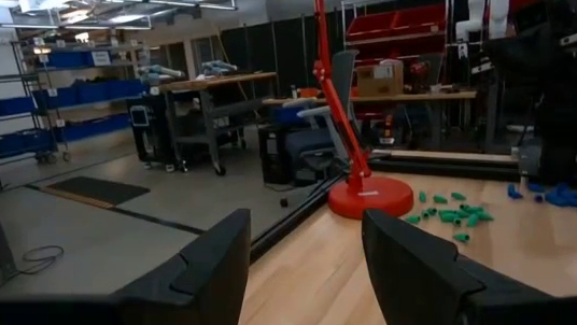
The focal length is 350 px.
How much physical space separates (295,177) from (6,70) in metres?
4.54

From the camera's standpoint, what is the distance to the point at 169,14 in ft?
18.75

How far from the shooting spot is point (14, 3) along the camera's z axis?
5.20m

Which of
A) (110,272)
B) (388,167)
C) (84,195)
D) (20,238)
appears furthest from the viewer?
(84,195)

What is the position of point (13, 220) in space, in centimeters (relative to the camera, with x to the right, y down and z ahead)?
(-244.0, 51.1, 301.1)

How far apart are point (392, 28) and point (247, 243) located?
162.44 inches

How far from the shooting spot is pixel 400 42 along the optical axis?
12.319 feet

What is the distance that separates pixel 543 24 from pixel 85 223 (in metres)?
3.14

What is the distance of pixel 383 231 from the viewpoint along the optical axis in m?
0.09

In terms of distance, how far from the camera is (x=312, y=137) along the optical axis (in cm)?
252.3

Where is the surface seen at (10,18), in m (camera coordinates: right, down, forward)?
(-4.197, -2.168, 5.145)

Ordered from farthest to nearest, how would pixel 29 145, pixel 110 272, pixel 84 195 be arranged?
pixel 29 145, pixel 84 195, pixel 110 272

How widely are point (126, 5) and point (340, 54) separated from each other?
4.70m

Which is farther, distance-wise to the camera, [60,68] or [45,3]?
[45,3]

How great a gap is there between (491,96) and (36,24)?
631.0 cm

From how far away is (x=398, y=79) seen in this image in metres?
2.74

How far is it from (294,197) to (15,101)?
4.08 meters

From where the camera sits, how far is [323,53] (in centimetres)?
68.0

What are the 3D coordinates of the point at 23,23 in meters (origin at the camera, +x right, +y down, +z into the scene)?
(-4.073, -2.140, 5.237)

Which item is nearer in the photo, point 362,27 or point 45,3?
point 362,27

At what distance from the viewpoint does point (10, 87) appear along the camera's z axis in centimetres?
470.9

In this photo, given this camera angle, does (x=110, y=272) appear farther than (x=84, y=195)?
No

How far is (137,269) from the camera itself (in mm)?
2061
